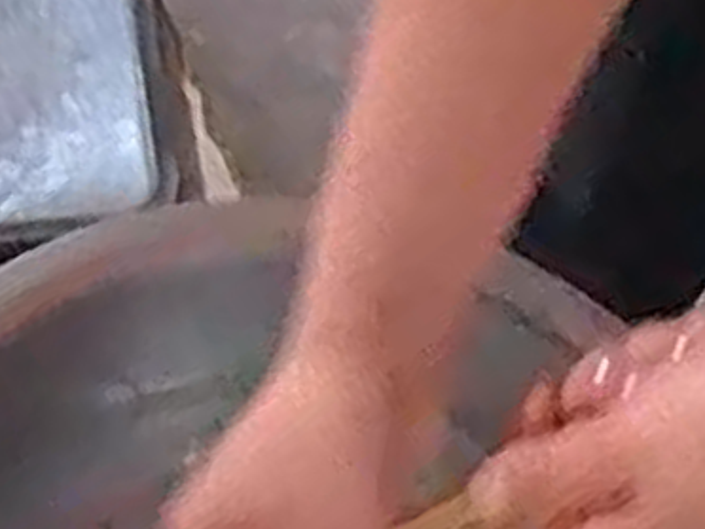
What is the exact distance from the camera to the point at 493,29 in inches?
15.94

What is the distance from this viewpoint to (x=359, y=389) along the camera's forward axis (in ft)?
1.38

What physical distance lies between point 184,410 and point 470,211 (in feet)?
0.55

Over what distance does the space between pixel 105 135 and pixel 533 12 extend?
0.29 m

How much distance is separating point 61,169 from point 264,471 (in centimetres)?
25.8

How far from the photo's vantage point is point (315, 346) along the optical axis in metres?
0.42

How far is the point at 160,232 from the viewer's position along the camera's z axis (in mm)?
513

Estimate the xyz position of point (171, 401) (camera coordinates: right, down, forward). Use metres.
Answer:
(-0.068, 0.051, 0.536)

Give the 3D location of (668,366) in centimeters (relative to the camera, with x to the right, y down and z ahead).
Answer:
(8.4, 2.7, 40.0)

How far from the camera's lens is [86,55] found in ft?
2.19

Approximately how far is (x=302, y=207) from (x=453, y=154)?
118mm

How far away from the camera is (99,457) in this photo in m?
0.53

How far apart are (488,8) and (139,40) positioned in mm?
316

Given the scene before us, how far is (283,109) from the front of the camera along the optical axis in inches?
49.64

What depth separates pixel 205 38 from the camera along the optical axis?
52.87 inches

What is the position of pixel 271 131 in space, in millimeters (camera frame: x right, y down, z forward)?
(-71, -116, 1250)

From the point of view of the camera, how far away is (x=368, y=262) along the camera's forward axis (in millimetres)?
413
